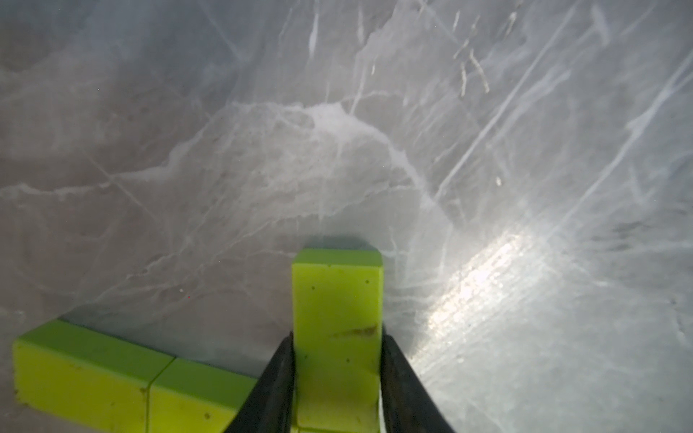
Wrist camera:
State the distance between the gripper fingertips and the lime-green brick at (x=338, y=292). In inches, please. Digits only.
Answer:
1.2
